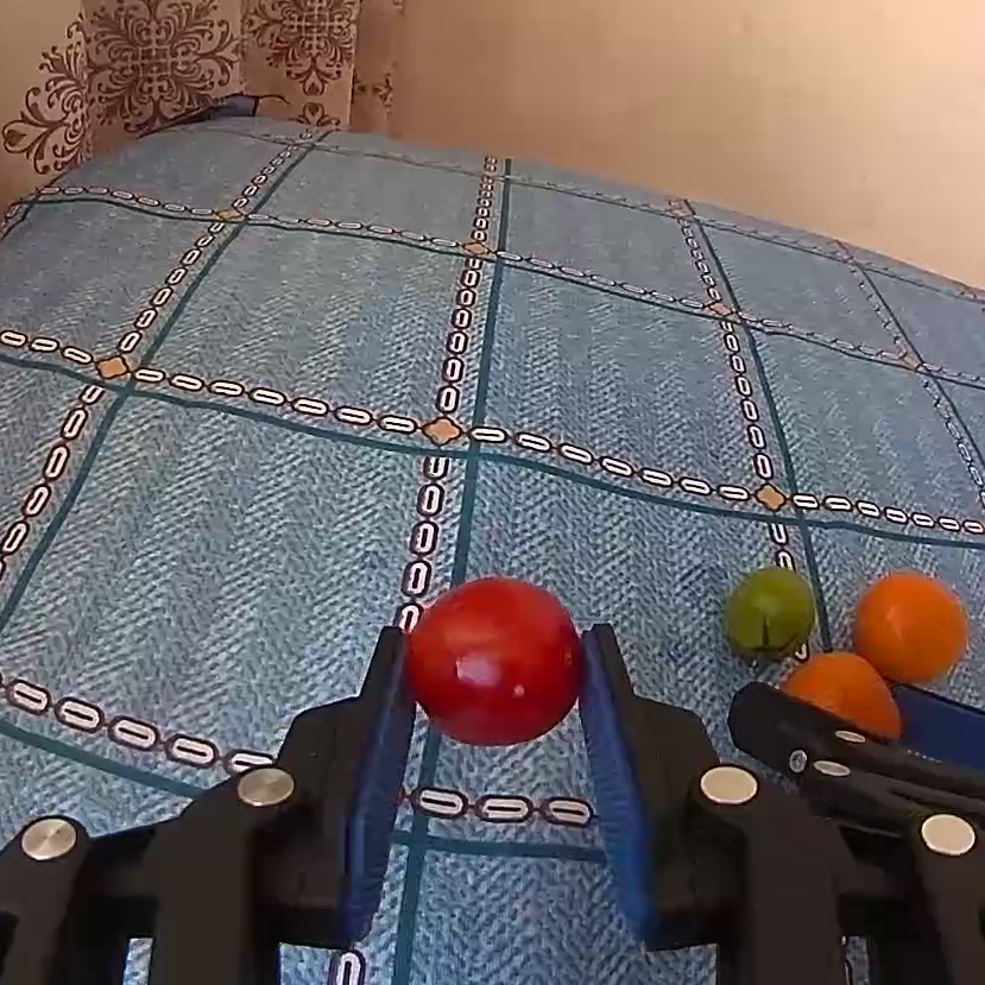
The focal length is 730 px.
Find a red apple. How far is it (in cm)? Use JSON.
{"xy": [493, 660], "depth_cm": 10.8}
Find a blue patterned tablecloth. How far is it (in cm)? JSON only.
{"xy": [220, 534], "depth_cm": 20.9}
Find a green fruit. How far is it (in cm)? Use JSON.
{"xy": [766, 611], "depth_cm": 20.3}
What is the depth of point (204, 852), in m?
0.063
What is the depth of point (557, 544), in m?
0.230
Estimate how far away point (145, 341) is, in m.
0.260
